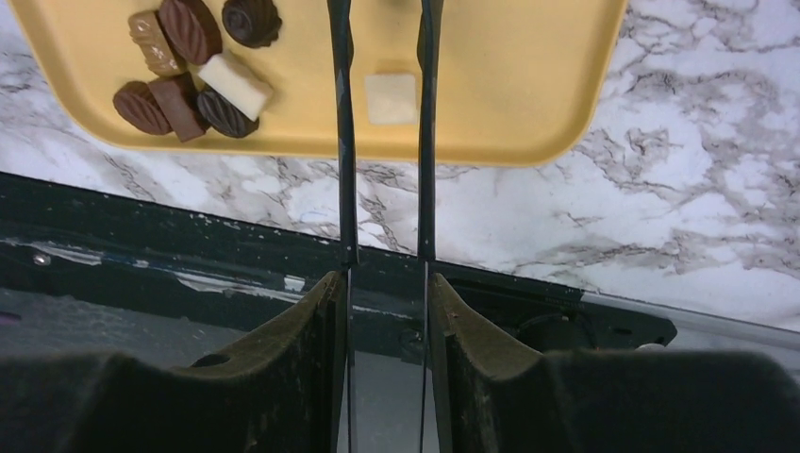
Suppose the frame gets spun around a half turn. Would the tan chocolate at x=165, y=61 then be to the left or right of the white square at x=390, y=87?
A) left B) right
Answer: B
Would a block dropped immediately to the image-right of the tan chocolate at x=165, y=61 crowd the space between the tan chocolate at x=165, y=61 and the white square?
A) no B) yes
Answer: B
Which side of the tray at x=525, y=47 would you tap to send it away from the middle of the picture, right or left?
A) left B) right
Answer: A
